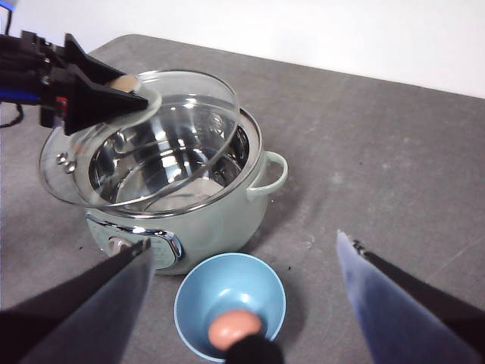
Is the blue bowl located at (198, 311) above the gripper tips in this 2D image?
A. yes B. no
B
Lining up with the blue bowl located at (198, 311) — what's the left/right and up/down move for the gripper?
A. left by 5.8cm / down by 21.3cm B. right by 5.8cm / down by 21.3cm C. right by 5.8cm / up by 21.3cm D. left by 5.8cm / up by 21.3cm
A
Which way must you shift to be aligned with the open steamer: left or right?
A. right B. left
B
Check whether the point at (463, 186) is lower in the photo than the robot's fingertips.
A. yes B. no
B
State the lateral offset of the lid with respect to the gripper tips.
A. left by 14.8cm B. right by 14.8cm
A
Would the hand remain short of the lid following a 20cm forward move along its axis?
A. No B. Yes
B
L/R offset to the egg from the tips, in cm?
Left by 1.8cm.
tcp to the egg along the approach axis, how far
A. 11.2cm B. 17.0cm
B
